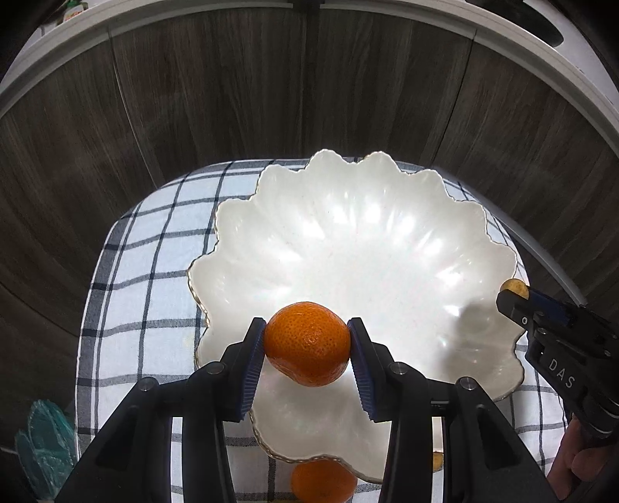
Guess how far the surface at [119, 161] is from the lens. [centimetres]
around 29 centimetres

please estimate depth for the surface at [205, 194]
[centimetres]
around 29 centimetres

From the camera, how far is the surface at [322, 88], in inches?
around 19 inches

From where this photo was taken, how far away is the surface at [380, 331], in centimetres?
around 19 centimetres

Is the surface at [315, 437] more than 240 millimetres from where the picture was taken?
no

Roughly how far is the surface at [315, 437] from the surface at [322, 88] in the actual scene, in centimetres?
around 67 centimetres

